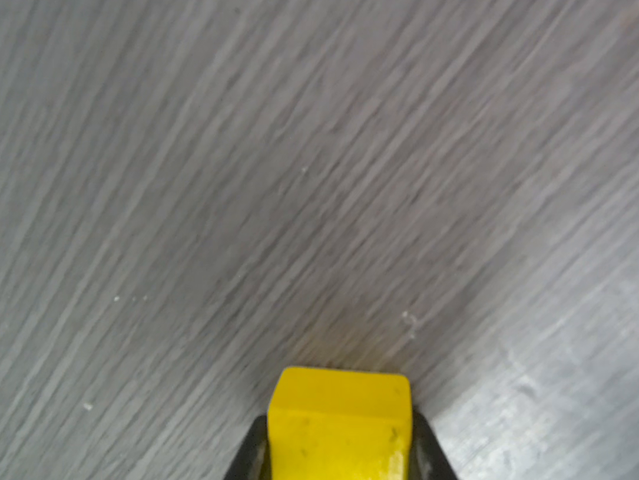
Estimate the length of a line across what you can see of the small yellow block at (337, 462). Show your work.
Physical size ≈ 2.8 cm
Endpoints: (271, 462), (407, 462)
Size in the image = 407 − 271 = 136 px
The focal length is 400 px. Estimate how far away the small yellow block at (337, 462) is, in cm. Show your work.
Distance from the camera = focal length × physical size ÷ size in the image = 400 × 2.8 ÷ 136 = 8.2 cm
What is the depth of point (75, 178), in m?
0.100
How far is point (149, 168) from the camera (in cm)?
9.6
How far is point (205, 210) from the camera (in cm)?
9.5
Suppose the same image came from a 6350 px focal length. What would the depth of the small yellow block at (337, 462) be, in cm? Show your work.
Distance from the camera = focal length × physical size ÷ size in the image = 6350 × 2.8 ÷ 136 = 130.7 cm
